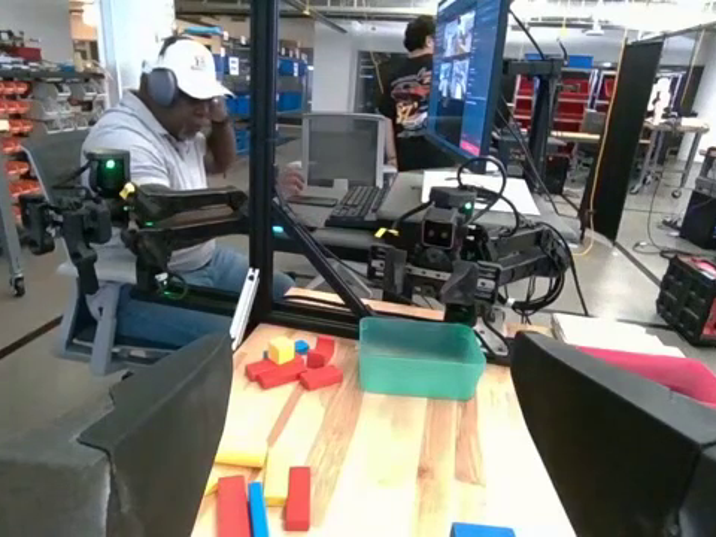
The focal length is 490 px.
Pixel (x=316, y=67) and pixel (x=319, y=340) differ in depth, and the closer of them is pixel (x=319, y=340).
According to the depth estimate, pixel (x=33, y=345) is 2.2 metres from the camera.
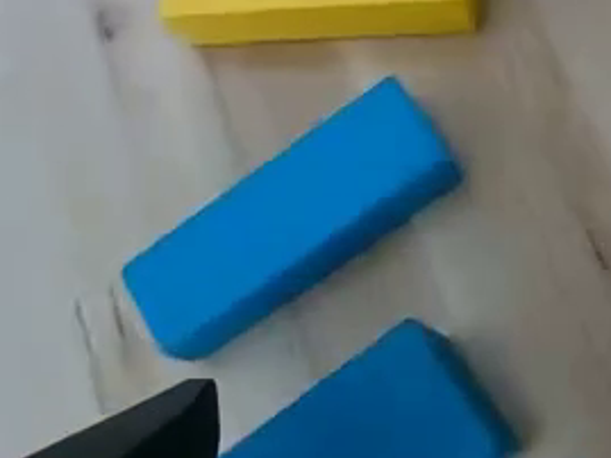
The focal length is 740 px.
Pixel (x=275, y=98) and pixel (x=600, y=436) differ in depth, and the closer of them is pixel (x=600, y=436).
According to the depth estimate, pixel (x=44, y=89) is 0.2 metres from the camera.
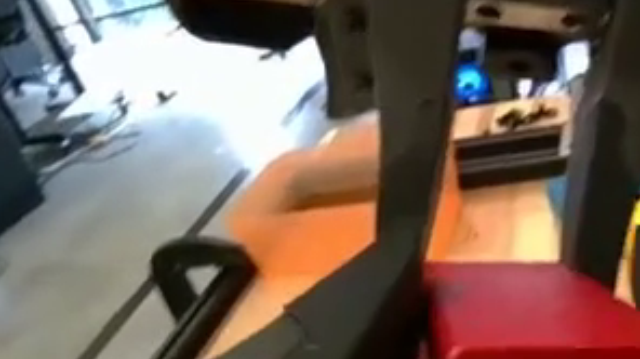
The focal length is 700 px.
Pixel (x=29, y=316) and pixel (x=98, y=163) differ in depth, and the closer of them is pixel (x=29, y=316).
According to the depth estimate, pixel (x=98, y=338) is 2.4 metres from the camera.
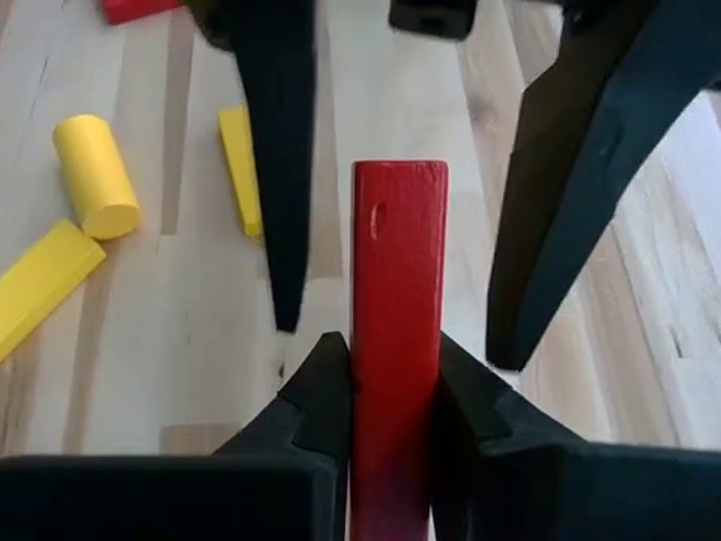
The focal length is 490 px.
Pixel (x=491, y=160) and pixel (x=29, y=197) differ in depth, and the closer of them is pixel (x=29, y=197).
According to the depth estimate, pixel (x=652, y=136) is 0.1 metres from the camera.
